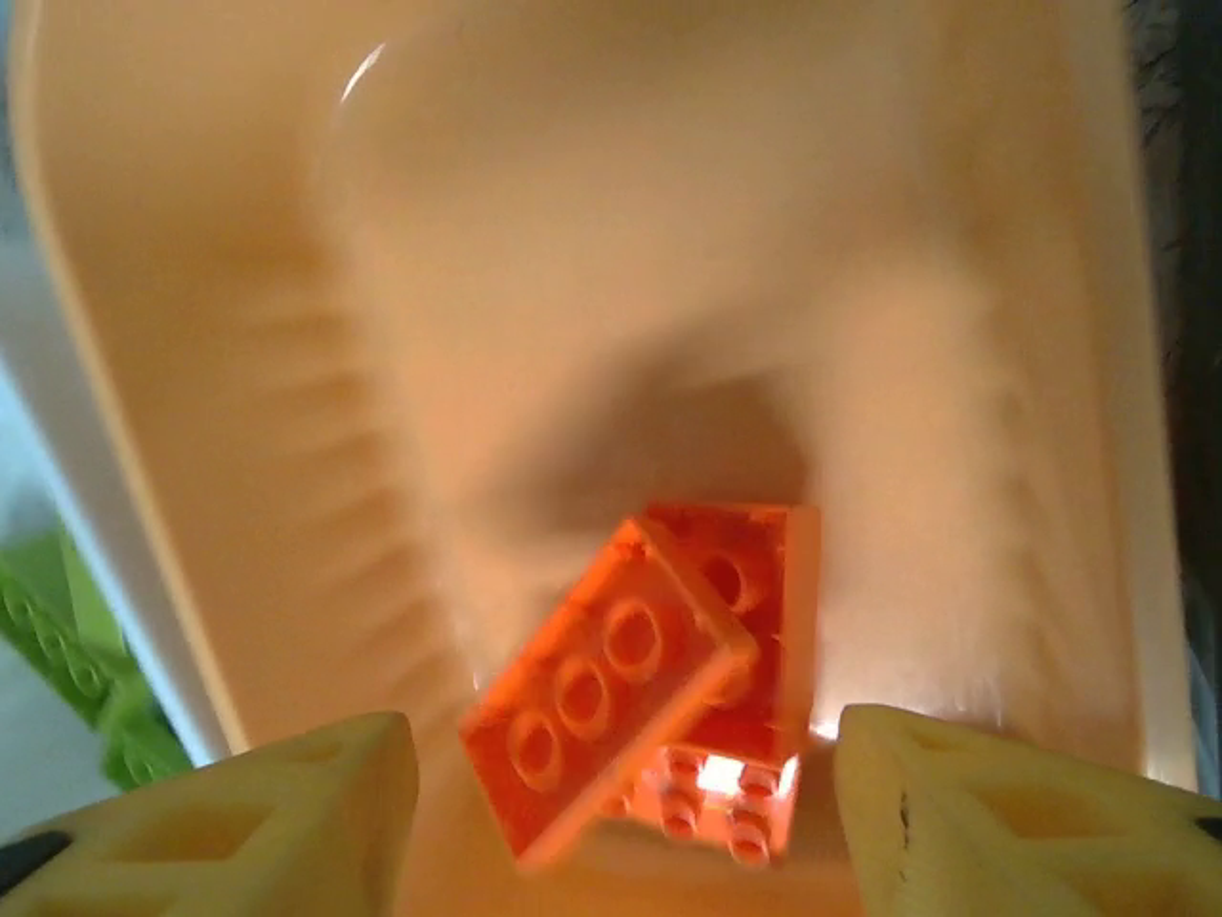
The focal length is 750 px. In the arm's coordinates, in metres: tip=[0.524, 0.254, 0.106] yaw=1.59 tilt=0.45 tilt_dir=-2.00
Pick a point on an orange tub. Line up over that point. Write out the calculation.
Orange tub: pixel (174, 383)
Where the gripper would land: (717, 605)
Gap right in the image ≈ -0.107 m
Gap up in the image ≈ 0.037 m
Image right, in the arm's axes = (cos(yaw), sin(yaw)) = (cos(1.59), sin(1.59)) = (-0.019, 1.000)
Image up, in the arm's axes = (-sin(yaw), cos(yaw)) = (-1.000, -0.019)
Move = gap right × image right + gap up × image up = -0.107 × (-0.019, 1.000) + 0.037 × (-1.000, -0.019) = (-0.035, -0.108) m
Target = tip + move = (0.524, 0.254) + (-0.035, -0.108) = (0.489, 0.146) m
Distance to move = √((-0.035)² + (-0.108)²) = 0.114 m
Lined up already (within 0.02 m)? 0.114 ≥ 0.02, so no
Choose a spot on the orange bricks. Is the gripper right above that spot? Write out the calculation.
Orange bricks: pixel (631, 669)
Where the gripper would land: (717, 605)
Gap right in the image ≈ -0.014 m
Gap up in the image ≈ -0.013 m
Image right, in the arm's axes = (cos(yaw), sin(yaw)) = (cos(1.59), sin(1.59)) = (-0.019, 1.000)
Image up, in the arm's axes = (-sin(yaw), cos(yaw)) = (-1.000, -0.019)
Move = gap right × image right + gap up × image up = -0.014 × (-0.019, 1.000) + (-0.013) × (-1.000, -0.019) = (0.013, -0.014) m
Target = tip + move = (0.524, 0.254) + (0.013, -0.014) = (0.537, 0.240) m
Distance to move = √(0.013² + (-0.014)²) = 0.019 m
Lined up (within 0.02 m)? 0.019 < 0.02, so yes
